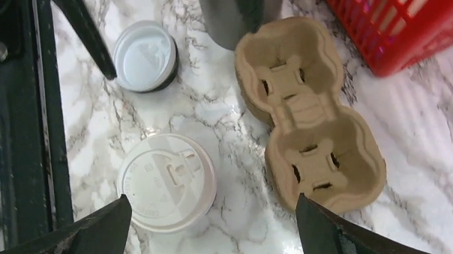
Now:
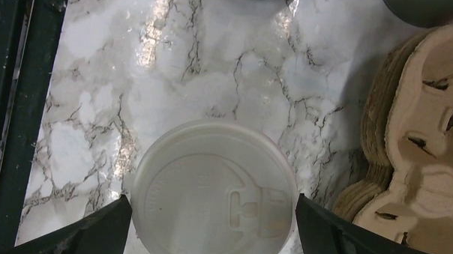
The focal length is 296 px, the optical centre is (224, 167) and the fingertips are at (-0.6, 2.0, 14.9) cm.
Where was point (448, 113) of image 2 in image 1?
[296, 73]
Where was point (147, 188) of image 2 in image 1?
[122, 186]
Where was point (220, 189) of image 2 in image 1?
[160, 167]
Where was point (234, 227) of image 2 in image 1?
[178, 184]
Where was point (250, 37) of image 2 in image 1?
[169, 109]
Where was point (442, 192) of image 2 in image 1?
[307, 107]
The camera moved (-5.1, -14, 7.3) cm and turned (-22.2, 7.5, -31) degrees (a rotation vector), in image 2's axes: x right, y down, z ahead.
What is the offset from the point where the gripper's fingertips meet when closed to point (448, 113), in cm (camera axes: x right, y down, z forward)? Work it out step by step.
In image 1: (296, 73)
Lens distortion: small
With the camera's turn undone = (296, 73) rotated by (22.2, -7.5, 31) degrees = (344, -12)
Disparity in y = -12 - 113 = -125 px
Pixels from centre = -12 - 167 = -179 px
Depth = (focal length * move down - pixels from centre * move ahead) / disparity = (296 * (-14) - (-179) * 7.3) / (-125) = (-4144 - (-1306.7)) / (-125) = -2837.3 / (-125) = 22.7 cm
Right of the camera: about 17.6 cm
Down from the camera: about -4.2 cm
Offset = (right, down, depth) - fingertips = (17.6, -4.2, 22.7) - (-0.6, 2.0, 14.9) = (18.2, -6.2, 7.8) cm
If I closed now, would that point be between the fingertips? no
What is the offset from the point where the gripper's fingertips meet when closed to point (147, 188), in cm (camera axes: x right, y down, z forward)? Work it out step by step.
In image 1: (122, 186)
Lens distortion: small
With the camera's turn undone = (122, 186) rotated by (22.2, -7.5, 31) degrees = (105, -6)
Disparity in y = -6 - 188 = -194 px
Pixels from centre = -6 - 167 = -173 px
Depth = (focal length * move down - pixels from centre * move ahead) / disparity = (296 * (-14) - (-173) * 7.3) / (-194) = (-4144 - (-1262.9)) / (-194) = -2881.1 / (-194) = 14.9 cm
Right of the camera = (x - centre x) * depth / focal length = (147 - 224) * 14.9 / 296 = -3.9 cm
Down from the camera = (y - centre y) * depth / focal length = (188 - 167) * 14.9 / 296 = 1.1 cm
Offset = (right, down, depth) - fingertips = (-3.9, 1.1, 14.9) - (-0.6, 2.0, 14.9) = (-3.3, -0.9, 0.0) cm
If I closed now, would that point be between the fingertips? maybe
